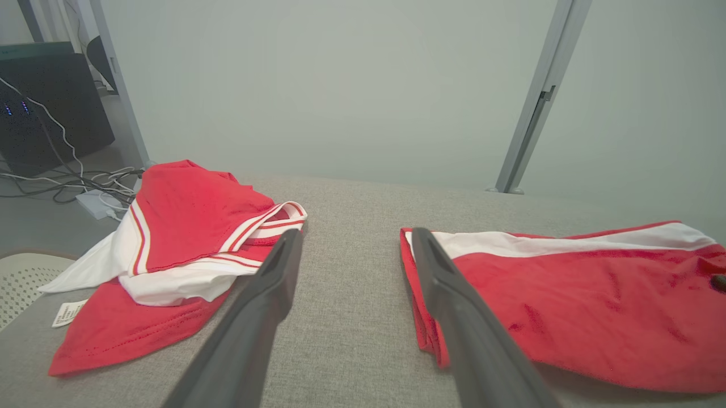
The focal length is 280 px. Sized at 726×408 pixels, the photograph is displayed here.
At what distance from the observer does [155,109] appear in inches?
27.41

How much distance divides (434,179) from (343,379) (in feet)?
2.095

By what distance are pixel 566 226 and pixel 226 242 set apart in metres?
0.412

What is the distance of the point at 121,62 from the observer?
0.635 meters

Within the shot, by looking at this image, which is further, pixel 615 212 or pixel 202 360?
pixel 615 212

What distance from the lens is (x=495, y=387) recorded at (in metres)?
0.054

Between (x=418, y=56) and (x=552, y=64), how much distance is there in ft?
0.975

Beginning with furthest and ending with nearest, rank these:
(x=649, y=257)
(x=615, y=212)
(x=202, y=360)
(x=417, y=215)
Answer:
(x=615, y=212) → (x=417, y=215) → (x=649, y=257) → (x=202, y=360)

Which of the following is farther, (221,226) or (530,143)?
(530,143)

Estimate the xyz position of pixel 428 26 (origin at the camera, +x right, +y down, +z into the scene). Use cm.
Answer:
(13.5, -39.8, 56.7)

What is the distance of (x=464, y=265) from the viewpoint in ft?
0.823

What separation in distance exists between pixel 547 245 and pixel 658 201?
795 mm

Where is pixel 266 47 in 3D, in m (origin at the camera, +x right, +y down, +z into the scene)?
(-0.215, -0.377, 0.606)

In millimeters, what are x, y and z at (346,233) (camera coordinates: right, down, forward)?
(-20, 18, 322)

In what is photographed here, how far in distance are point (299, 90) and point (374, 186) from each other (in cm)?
36.2

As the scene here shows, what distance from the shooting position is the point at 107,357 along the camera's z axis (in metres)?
0.186

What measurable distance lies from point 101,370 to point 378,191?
1.180 ft

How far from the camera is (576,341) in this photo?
6.87 inches

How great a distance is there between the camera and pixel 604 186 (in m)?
0.733

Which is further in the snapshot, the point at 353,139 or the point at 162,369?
the point at 353,139

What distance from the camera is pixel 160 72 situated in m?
0.645

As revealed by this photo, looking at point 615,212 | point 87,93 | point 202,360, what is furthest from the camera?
point 87,93

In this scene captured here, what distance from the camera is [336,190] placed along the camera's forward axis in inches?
17.07
